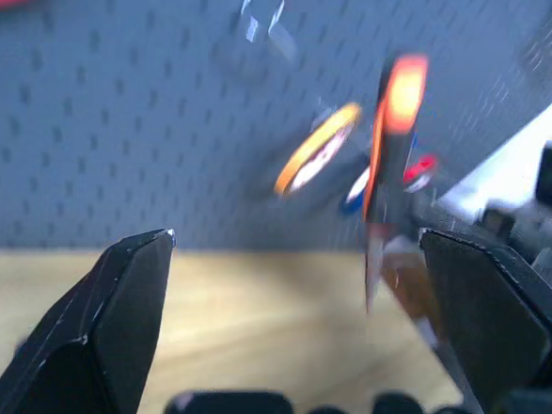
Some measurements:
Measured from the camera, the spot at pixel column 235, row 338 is 40.2 centimeters away.
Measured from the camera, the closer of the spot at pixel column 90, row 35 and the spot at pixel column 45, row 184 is the spot at pixel column 90, row 35.
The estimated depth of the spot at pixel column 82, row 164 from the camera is 28.9 centimeters.
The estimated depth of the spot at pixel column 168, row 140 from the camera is 30.8 centimeters.
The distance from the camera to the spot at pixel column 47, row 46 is 21.0 centimeters.
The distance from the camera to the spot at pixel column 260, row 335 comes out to 42.5 centimeters.
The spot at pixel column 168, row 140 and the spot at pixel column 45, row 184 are 10.2 centimeters apart.
